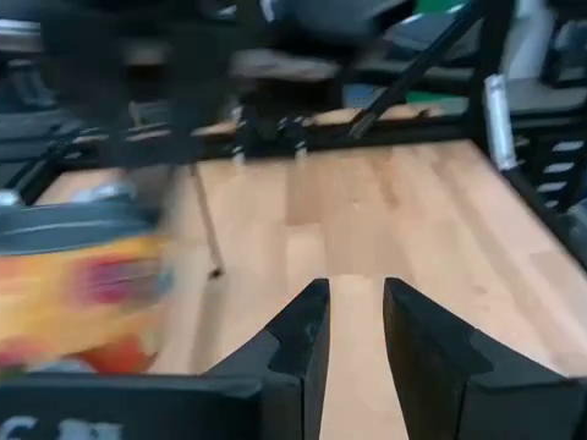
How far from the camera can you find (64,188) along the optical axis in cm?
65.0

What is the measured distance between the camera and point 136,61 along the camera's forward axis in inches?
5.92

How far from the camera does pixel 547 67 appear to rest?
311.5cm

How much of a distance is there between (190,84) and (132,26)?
1.08 inches

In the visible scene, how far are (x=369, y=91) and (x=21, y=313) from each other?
82.6 centimetres

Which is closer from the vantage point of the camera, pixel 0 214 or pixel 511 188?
pixel 0 214

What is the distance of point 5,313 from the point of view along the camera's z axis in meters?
0.267

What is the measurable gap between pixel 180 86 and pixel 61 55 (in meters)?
0.041

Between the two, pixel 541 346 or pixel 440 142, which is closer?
pixel 541 346

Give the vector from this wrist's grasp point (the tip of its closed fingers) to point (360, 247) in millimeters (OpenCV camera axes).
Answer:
(66, 14, 375)

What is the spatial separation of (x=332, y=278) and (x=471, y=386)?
395 mm

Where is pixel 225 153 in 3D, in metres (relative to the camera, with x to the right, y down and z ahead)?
(-0.116, -0.115, 0.696)

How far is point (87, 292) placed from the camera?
0.890 ft

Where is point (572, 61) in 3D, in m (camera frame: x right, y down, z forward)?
(2.162, -1.227, 2.918)

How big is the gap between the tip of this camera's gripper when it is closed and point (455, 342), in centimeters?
4.3

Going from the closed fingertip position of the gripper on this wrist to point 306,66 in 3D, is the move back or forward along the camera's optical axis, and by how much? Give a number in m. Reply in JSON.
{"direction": "forward", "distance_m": 0.080}

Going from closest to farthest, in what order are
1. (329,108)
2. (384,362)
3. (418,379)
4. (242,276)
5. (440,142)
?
(418,379)
(329,108)
(384,362)
(242,276)
(440,142)

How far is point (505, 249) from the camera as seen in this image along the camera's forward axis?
458 millimetres

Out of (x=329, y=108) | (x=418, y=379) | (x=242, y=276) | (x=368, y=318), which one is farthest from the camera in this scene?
(x=242, y=276)

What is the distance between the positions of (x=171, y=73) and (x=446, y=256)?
0.392 metres

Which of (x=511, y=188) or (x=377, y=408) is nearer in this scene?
(x=377, y=408)

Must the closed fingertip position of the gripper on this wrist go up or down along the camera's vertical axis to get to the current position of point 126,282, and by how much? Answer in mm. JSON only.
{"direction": "down", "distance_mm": 25}

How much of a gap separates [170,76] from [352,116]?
644 millimetres

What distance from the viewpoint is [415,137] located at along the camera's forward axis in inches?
27.40

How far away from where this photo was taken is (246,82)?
0.559 feet

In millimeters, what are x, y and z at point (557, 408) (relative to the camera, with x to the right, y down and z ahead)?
(26, 19, 37)

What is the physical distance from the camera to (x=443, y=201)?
1.806 feet
